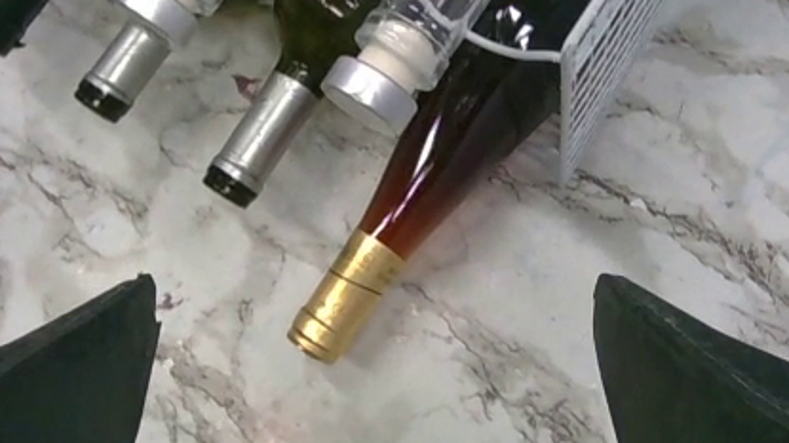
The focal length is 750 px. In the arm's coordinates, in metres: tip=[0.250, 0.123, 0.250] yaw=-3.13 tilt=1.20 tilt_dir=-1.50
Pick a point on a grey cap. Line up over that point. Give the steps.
Grey cap: at (360, 88)
Going straight down, the gripper lands at: (466, 389)
Offset right in the picture ~ -0.020 m
Offset up in the picture ~ 0.086 m
Picture right, in the arm's axes = (cos(yaw), sin(yaw)) = (cos(-3.13), sin(-3.13)) = (-1.000, -0.012)
Picture up, in the arm's axes = (-sin(yaw), cos(yaw)) = (0.012, -1.000)
Move = offset right * picture right + offset up * picture up = -0.020 * (-1.000, -0.012) + 0.086 * (0.012, -1.000) = (0.021, -0.086) m
New position = tip + move = (0.250, 0.123) + (0.021, -0.086) = (0.271, 0.037) m
Length of the move = sqrt(0.021**2 + (-0.086)**2) = 0.089 m
Lined up to begin with (within 0.02 m)? 0.089 >= 0.02, so no
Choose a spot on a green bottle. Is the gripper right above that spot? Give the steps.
Green bottle: at (322, 10)
Going straight down, the gripper lands at: (466, 389)
Offset right in the picture ~ -0.061 m
Offset up in the picture ~ 0.181 m
Picture right, in the arm's axes = (cos(yaw), sin(yaw)) = (cos(-3.13), sin(-3.13)) = (-1.000, -0.012)
Picture up, in the arm's axes = (-sin(yaw), cos(yaw)) = (0.012, -1.000)
Move = offset right * picture right + offset up * picture up = -0.061 * (-1.000, -0.012) + 0.181 * (0.012, -1.000) = (0.063, -0.180) m
New position = tip + move = (0.250, 0.123) + (0.063, -0.180) = (0.313, -0.057) m
Length of the move = sqrt(0.063**2 + (-0.180)**2) = 0.191 m
Lined up (within 0.02 m)? 0.191 >= 0.02, so no
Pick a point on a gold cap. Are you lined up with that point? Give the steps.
Gold cap: at (333, 316)
Going straight down, the gripper lands at: (466, 389)
Offset right in the picture ~ -0.059 m
Offset up in the picture ~ 0.032 m
Picture right, in the arm's axes = (cos(yaw), sin(yaw)) = (cos(-3.13), sin(-3.13)) = (-1.000, -0.012)
Picture up, in the arm's axes = (-sin(yaw), cos(yaw)) = (0.012, -1.000)
Move = offset right * picture right + offset up * picture up = -0.059 * (-1.000, -0.012) + 0.032 * (0.012, -1.000) = (0.059, -0.031) m
New position = tip + move = (0.250, 0.123) + (0.059, -0.031) = (0.309, 0.092) m
Length of the move = sqrt(0.059**2 + (-0.031)**2) = 0.067 m
Lined up (within 0.02 m)? 0.067 >= 0.02, so no
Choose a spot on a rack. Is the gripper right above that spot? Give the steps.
Rack: at (613, 31)
Going straight down, the gripper lands at: (466, 389)
Offset right in the picture ~ 0.071 m
Offset up in the picture ~ 0.128 m
Picture right, in the arm's axes = (cos(yaw), sin(yaw)) = (cos(-3.13), sin(-3.13)) = (-1.000, -0.012)
Picture up, in the arm's axes = (-sin(yaw), cos(yaw)) = (0.012, -1.000)
Move = offset right * picture right + offset up * picture up = 0.071 * (-1.000, -0.012) + 0.128 * (0.012, -1.000) = (-0.069, -0.129) m
New position = tip + move = (0.250, 0.123) + (-0.069, -0.129) = (0.181, -0.006) m
Length of the move = sqrt((-0.069)**2 + (-0.129)**2) = 0.146 m
Lined up (within 0.02 m)? 0.146 >= 0.02, so no
